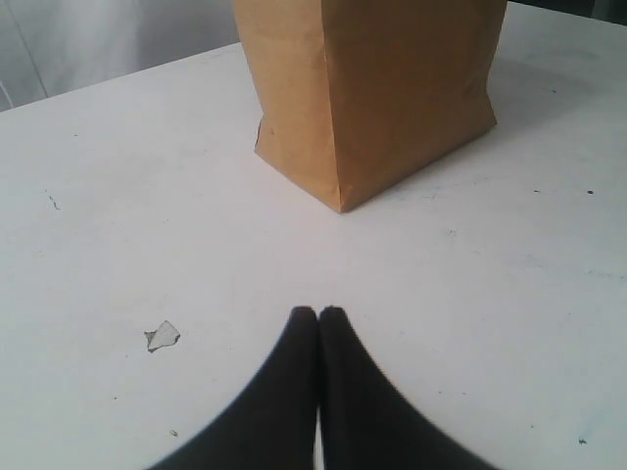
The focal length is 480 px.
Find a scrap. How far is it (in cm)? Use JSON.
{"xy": [161, 336], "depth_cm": 31.3}
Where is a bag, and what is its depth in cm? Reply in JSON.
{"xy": [383, 88], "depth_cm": 36.2}
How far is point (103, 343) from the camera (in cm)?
31.2
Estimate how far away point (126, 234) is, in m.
0.403
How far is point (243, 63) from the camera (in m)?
0.713
